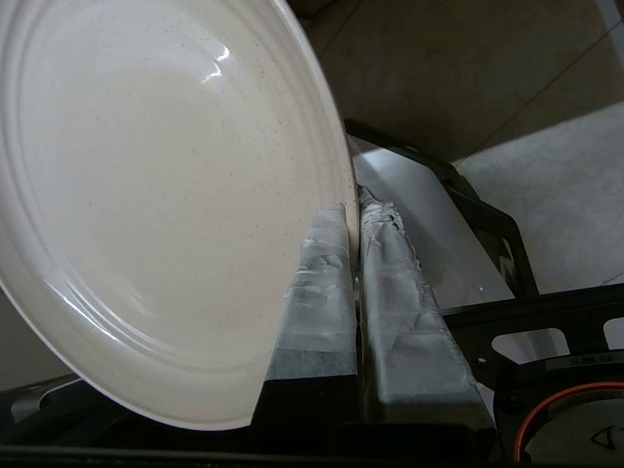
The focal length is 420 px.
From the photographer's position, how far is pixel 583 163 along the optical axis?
0.84 m

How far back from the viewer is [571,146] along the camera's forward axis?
32.76 inches

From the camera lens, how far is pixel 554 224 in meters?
0.90

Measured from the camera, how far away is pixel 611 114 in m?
0.78

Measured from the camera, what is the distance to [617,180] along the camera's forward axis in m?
0.83

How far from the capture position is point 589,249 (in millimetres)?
895

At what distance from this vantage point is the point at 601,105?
0.78 metres

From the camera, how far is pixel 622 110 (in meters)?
0.77

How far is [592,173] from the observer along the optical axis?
2.774ft
